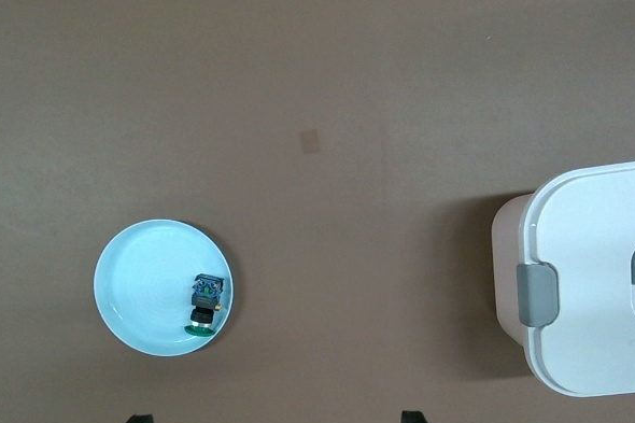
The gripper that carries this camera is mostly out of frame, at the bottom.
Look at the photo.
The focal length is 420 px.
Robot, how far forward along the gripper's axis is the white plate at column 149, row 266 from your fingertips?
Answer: Roughly 40.1 centimetres.
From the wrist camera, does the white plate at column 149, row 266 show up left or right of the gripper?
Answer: Easy: left.
